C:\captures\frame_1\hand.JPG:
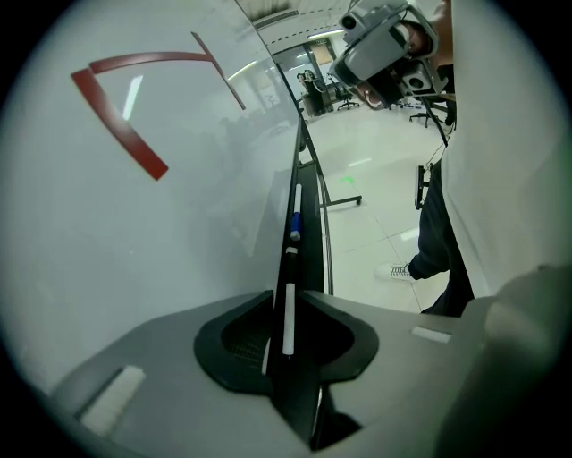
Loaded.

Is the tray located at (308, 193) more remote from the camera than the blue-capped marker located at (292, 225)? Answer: Yes
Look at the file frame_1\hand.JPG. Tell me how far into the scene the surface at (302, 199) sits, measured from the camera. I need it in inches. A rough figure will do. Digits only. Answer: 8
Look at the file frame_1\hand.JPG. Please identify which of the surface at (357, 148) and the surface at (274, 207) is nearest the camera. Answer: surface at (274, 207)
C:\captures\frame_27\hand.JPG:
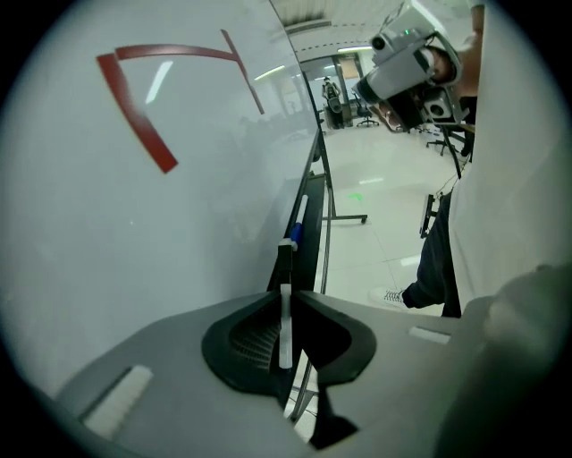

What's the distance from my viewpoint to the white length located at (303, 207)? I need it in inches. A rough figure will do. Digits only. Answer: 8
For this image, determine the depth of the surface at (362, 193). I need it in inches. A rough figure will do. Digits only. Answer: 53
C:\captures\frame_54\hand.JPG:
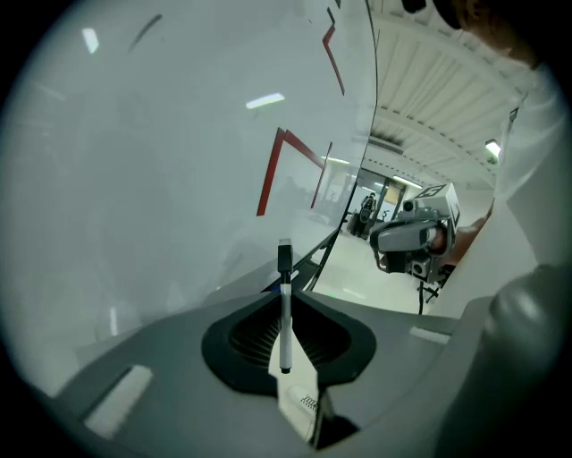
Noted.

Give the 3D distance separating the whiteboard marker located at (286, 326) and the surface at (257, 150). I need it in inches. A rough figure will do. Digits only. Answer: 6
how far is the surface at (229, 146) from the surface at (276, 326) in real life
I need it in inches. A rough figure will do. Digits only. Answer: 5
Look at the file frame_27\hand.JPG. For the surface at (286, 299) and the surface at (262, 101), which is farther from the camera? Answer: surface at (262, 101)
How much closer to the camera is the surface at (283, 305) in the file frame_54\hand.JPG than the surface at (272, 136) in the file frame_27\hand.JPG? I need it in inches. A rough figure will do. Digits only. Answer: 2
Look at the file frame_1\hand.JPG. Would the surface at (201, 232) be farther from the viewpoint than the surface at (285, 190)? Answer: No
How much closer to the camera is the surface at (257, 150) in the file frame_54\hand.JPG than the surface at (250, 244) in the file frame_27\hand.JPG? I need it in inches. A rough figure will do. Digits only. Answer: 1
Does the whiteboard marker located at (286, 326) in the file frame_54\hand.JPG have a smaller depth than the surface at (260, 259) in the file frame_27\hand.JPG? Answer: Yes
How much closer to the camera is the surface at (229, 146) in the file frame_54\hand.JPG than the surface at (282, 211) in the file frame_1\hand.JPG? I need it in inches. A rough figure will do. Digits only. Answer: 4
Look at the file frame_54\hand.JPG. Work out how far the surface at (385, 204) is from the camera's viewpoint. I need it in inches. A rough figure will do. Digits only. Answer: 160
